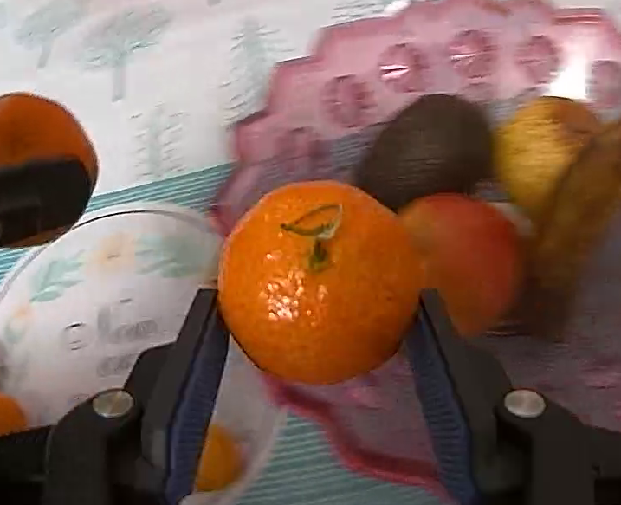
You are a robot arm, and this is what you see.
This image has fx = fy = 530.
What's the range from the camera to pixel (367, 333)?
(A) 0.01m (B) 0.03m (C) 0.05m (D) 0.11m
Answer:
D
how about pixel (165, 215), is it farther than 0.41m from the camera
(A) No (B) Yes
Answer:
A
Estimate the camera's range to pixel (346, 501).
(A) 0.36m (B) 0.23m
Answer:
B
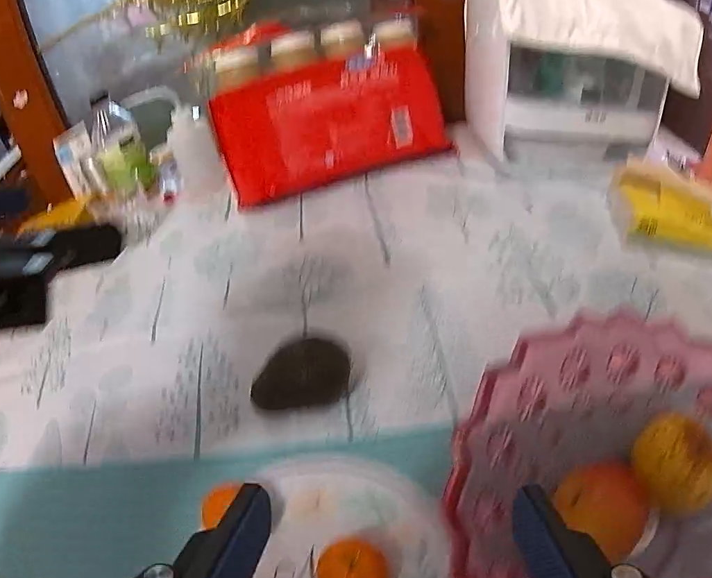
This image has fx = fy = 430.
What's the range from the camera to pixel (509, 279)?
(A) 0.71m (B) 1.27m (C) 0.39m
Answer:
C
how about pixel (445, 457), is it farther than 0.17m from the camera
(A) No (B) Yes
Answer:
B
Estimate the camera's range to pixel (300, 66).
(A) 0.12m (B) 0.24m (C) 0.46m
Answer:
C
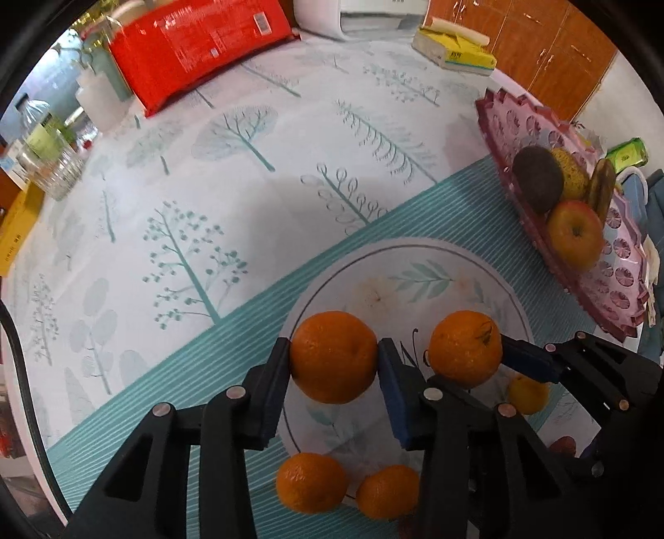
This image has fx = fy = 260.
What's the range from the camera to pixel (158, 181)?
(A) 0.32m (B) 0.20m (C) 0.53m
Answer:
B
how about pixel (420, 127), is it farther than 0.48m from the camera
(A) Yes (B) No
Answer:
B
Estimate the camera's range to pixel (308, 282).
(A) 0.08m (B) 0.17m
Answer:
B
